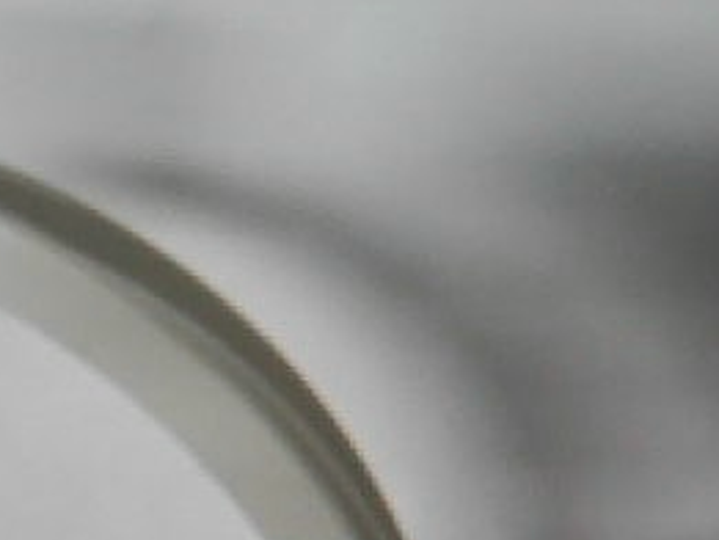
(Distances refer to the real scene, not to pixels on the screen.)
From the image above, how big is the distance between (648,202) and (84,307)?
7.9 centimetres

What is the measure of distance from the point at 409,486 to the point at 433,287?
0.075 ft

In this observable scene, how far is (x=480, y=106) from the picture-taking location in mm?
154

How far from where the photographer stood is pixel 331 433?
0.100 m

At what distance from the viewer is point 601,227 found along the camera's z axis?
15.2 centimetres

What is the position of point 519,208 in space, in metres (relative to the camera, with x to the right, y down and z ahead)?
(0.018, -0.007, 0.153)

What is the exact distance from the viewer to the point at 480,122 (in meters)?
0.154

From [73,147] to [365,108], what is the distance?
0.034 m

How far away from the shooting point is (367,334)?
155 mm

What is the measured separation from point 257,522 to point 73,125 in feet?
0.257

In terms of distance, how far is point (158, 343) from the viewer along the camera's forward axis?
0.301ft

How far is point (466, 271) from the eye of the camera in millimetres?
154

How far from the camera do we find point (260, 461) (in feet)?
0.304

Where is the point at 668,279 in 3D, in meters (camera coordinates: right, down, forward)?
(0.035, 0.001, 0.151)

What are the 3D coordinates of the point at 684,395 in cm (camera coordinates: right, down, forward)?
(3.7, 1.4, 15.0)

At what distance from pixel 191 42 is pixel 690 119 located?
0.057m

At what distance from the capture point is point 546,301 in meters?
0.153

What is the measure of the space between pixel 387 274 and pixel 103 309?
0.066 metres
